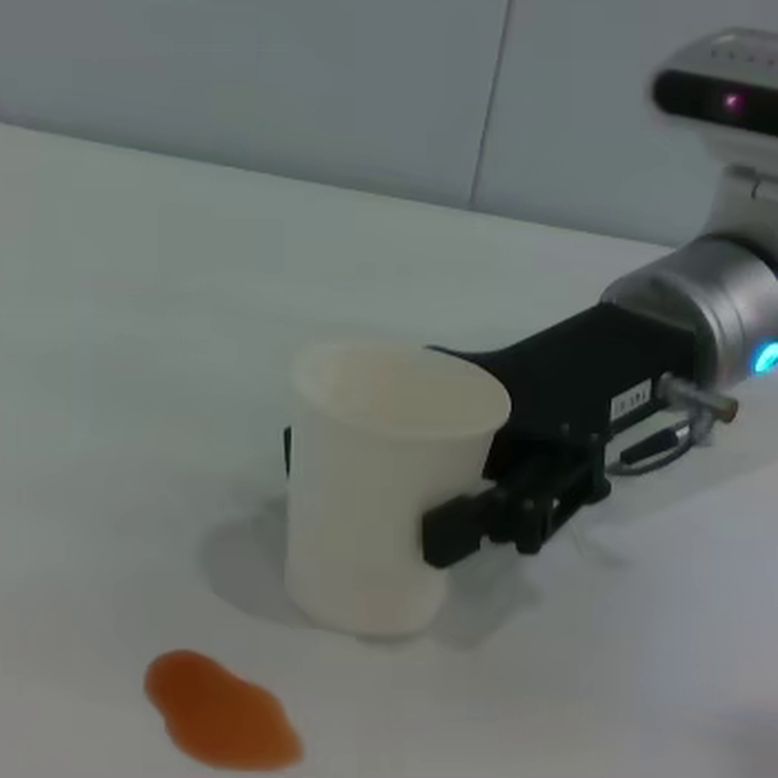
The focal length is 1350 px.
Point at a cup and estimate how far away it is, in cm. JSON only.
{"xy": [381, 494], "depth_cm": 43.3}
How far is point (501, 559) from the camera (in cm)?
50.4
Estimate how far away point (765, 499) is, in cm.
58.0
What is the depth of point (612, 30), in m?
0.836
